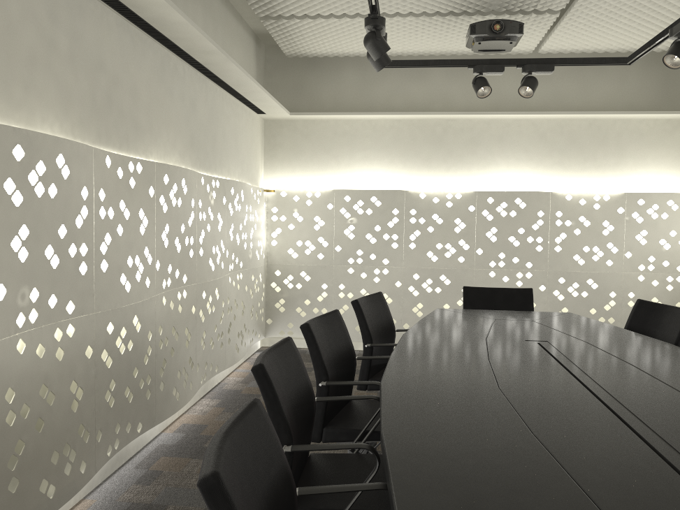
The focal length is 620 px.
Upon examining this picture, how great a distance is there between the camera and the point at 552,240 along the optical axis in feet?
16.8

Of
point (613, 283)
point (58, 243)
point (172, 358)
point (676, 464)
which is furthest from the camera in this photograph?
point (613, 283)

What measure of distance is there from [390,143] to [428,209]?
0.67 metres

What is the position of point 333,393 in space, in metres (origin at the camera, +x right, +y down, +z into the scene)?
(-0.03, 0.54, 2.41)

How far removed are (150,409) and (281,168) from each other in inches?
115

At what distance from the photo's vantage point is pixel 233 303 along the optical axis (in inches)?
174

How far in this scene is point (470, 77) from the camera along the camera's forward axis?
5.26m

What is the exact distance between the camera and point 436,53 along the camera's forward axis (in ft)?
16.4

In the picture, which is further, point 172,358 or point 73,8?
point 172,358

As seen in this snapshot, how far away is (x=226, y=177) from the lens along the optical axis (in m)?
4.39

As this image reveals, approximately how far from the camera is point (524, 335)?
2.68 meters

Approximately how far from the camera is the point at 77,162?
2.26m

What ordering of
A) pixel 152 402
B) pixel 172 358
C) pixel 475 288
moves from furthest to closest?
1. pixel 475 288
2. pixel 172 358
3. pixel 152 402

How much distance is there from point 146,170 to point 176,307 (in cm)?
81

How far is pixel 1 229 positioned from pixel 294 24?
2963mm

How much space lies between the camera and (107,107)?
8.63 feet

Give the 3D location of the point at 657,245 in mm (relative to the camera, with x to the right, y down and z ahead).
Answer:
(2578, -76, 5043)

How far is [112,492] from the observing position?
2558 mm

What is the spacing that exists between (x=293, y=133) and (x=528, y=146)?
6.61 ft

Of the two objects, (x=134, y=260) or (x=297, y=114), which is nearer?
(x=134, y=260)

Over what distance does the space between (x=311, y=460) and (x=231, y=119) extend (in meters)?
3.07

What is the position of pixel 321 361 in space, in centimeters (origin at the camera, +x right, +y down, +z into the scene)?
(-7, 39, 228)

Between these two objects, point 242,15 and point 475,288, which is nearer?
point 475,288
